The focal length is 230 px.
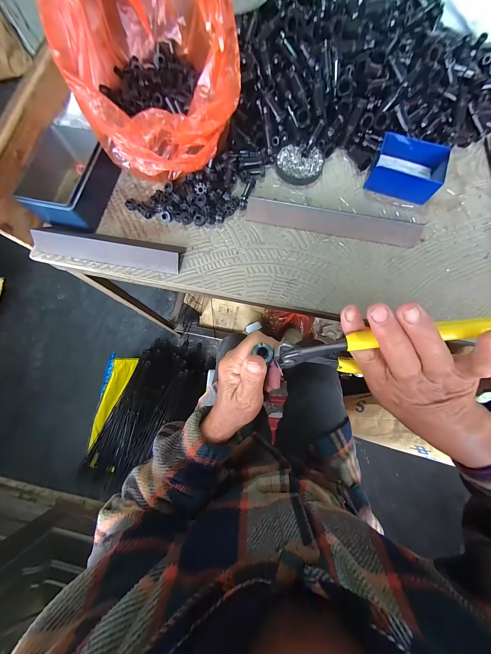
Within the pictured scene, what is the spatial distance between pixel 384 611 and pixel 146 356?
43.79 inches

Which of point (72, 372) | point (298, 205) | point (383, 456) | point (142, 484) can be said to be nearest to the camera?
point (142, 484)

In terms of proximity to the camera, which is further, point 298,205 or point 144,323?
point 144,323

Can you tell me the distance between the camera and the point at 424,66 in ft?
1.32

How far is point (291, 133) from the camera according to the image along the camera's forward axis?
41.1 centimetres

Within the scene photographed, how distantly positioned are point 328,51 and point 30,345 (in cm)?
168.4

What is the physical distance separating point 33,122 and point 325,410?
710 mm

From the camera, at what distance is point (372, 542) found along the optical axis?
0.771 feet

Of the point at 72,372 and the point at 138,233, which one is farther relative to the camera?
the point at 72,372

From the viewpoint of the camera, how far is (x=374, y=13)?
404 mm

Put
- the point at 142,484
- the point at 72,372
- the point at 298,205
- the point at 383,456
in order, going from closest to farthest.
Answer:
the point at 142,484 < the point at 298,205 < the point at 383,456 < the point at 72,372

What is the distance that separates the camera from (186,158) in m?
0.33

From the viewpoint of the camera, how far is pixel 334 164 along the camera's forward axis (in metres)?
0.43

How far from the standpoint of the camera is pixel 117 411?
3.544ft

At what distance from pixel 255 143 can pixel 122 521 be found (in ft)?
1.99

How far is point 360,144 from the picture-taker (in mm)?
423

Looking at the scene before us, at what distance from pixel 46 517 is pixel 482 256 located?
174.4cm

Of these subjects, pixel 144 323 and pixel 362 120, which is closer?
pixel 362 120

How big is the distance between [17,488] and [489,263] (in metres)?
1.90

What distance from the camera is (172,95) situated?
380 mm

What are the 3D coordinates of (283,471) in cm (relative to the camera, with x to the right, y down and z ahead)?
(6.1, 23.1, 36.8)

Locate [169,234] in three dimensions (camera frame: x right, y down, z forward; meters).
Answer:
(-0.132, -0.160, 0.397)

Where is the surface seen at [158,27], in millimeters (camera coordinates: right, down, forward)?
(-148, -510, 392)
